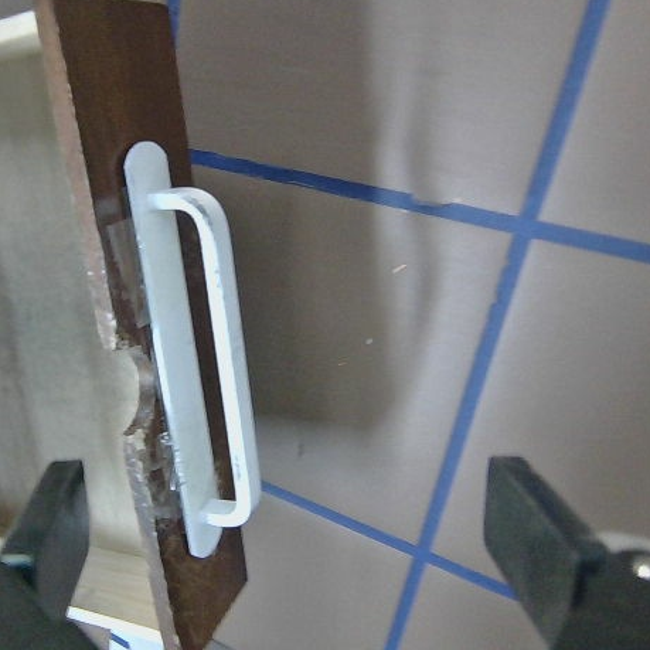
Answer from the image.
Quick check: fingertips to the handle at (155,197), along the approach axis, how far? 0.135 meters
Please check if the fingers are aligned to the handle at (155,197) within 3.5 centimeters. no
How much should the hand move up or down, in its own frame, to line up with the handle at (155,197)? 0.059 meters up
